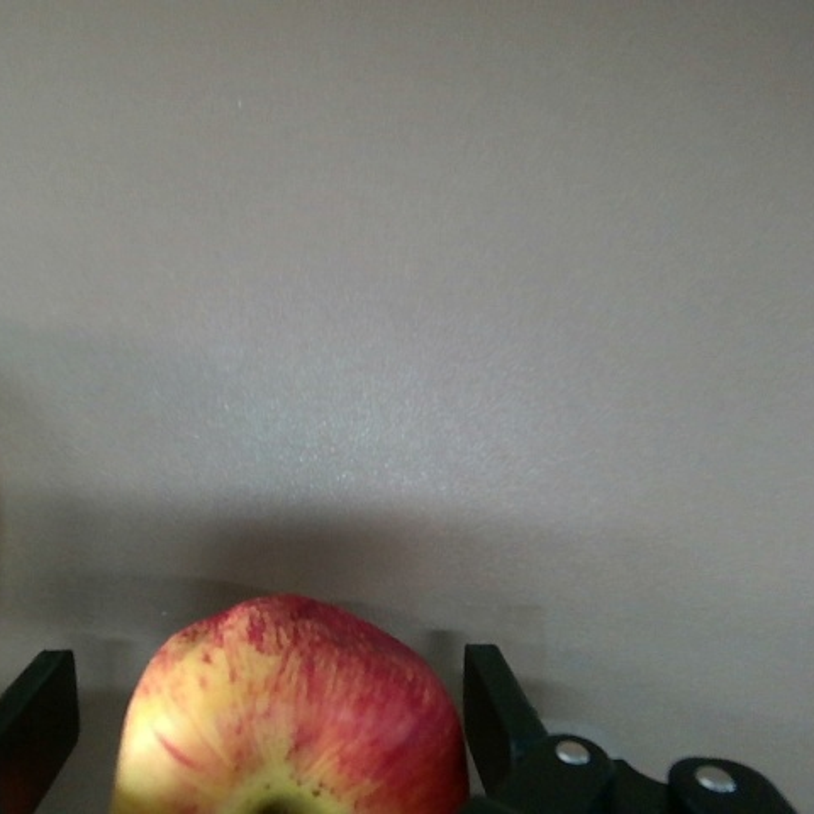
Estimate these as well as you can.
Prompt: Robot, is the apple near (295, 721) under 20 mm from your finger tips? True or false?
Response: false

